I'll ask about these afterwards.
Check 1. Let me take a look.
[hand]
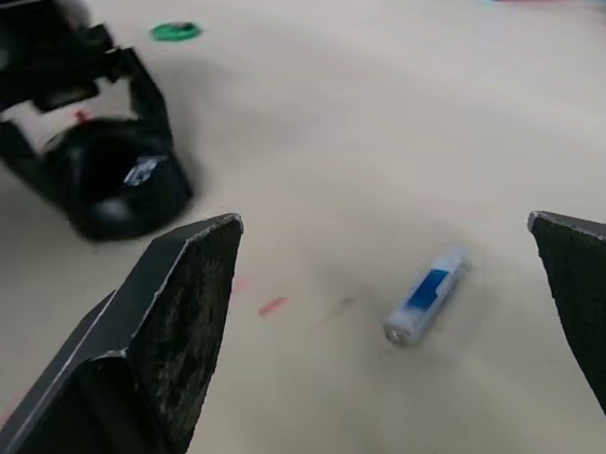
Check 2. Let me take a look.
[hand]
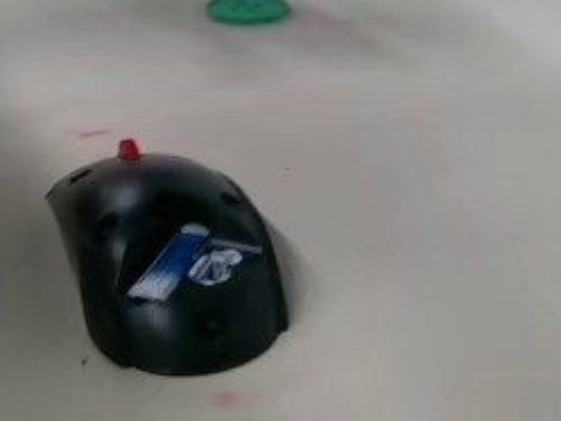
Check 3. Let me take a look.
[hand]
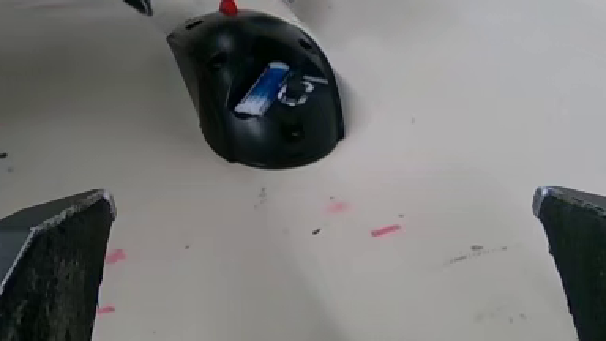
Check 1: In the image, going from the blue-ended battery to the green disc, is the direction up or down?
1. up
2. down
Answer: 1
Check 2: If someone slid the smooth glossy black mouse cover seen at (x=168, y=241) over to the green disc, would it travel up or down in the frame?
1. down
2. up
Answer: 2
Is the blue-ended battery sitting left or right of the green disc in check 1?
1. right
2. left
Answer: 1
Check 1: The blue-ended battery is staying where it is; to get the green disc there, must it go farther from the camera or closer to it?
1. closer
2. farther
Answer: 1
